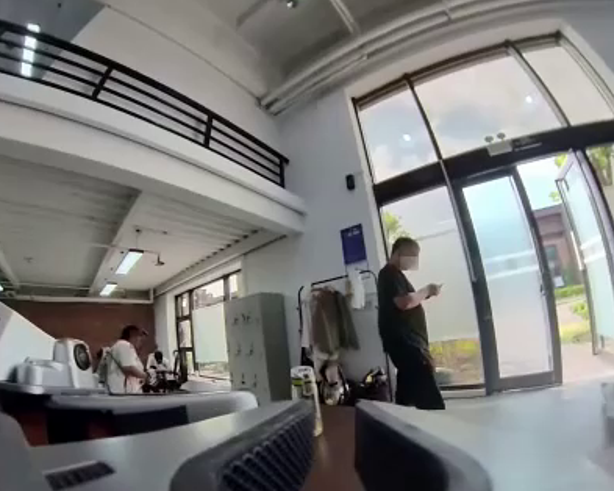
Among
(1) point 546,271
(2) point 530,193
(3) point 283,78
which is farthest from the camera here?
(3) point 283,78

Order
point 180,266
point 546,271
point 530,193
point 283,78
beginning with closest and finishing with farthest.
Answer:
1. point 546,271
2. point 530,193
3. point 283,78
4. point 180,266

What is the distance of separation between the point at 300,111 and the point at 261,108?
667 millimetres

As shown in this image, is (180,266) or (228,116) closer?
(228,116)

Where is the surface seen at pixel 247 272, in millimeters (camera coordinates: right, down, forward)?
(-996, 440, 3891)

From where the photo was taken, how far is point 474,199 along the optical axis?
7.397 ft

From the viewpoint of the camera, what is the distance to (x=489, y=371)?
5.675ft

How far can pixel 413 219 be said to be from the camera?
8.753ft

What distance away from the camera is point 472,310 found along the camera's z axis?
203.6cm

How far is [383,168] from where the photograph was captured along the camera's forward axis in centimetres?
306.1

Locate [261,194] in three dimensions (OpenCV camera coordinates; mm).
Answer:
(-540, -610, 2834)

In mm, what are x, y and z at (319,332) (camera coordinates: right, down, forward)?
(119, 879, 2276)

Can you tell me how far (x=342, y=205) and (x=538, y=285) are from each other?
237.0cm

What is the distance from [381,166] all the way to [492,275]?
1.960 meters

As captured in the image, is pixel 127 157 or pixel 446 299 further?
pixel 446 299

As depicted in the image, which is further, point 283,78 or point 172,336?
point 172,336

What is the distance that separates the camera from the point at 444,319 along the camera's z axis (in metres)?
2.201

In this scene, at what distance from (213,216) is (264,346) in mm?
1871

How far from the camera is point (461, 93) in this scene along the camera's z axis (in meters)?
2.537

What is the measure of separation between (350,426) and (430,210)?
2.624 metres

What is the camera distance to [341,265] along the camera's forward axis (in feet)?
9.099

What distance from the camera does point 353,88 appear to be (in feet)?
11.166

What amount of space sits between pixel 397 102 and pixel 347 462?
13.027ft
